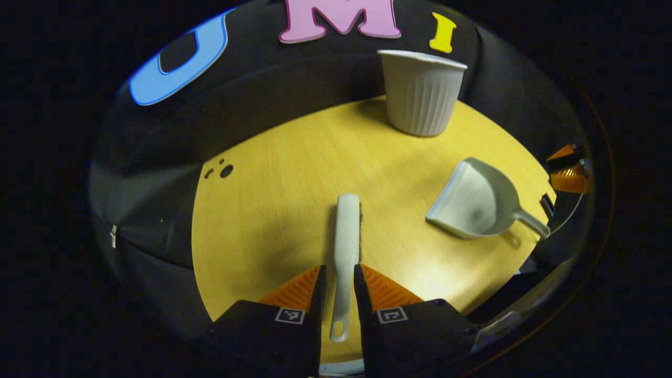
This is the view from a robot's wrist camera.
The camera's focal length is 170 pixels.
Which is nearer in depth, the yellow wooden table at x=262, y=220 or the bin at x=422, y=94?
The bin.
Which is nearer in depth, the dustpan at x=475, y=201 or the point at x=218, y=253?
The dustpan at x=475, y=201.
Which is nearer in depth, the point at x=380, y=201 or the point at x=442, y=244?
The point at x=442, y=244.
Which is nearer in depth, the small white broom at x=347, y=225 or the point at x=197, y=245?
The small white broom at x=347, y=225.
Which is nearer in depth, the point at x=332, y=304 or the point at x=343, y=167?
The point at x=332, y=304.
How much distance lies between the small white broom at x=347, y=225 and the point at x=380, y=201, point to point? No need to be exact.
About 3 in.
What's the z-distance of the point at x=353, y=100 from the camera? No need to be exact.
About 16 in.
